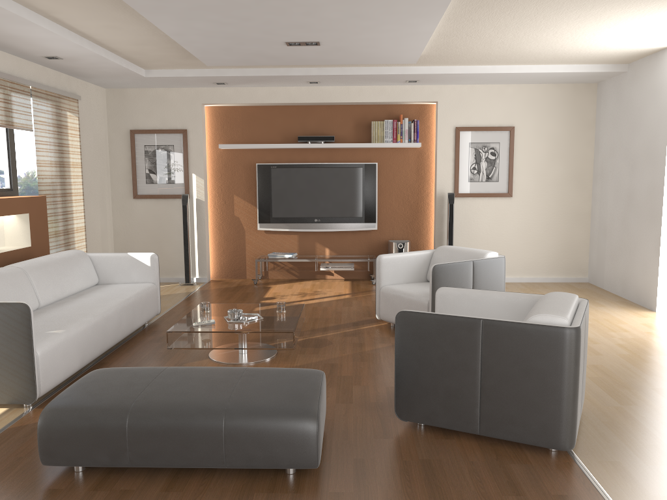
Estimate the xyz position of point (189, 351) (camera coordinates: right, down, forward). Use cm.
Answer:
(-114, 81, 457)

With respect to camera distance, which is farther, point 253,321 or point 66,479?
point 253,321

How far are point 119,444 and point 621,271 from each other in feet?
19.2

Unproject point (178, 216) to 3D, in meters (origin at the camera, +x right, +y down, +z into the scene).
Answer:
(-2.02, -0.44, 7.56)

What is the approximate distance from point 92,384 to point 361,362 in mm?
1998

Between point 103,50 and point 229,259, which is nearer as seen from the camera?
point 103,50

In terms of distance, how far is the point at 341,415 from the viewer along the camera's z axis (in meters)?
3.34

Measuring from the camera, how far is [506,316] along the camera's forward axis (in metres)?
3.51

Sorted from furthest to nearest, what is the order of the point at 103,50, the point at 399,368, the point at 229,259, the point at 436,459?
1. the point at 229,259
2. the point at 103,50
3. the point at 399,368
4. the point at 436,459

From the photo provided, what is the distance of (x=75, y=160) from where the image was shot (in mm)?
6545

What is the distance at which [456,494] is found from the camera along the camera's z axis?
8.18 ft

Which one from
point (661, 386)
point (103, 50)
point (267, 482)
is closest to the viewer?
point (267, 482)

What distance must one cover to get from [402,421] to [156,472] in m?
1.33

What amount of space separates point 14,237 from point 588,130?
6622mm

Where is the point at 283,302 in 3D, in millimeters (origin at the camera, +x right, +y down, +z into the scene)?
(-400, 420, 4632)

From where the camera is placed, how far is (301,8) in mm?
3936

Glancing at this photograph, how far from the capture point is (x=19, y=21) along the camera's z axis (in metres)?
4.22

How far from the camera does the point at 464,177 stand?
24.2ft

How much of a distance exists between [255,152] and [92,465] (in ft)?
18.2

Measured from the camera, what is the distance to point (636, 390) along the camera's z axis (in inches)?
145

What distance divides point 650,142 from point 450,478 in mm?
4763

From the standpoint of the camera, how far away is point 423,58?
6010 mm

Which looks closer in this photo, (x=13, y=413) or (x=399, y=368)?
(x=399, y=368)
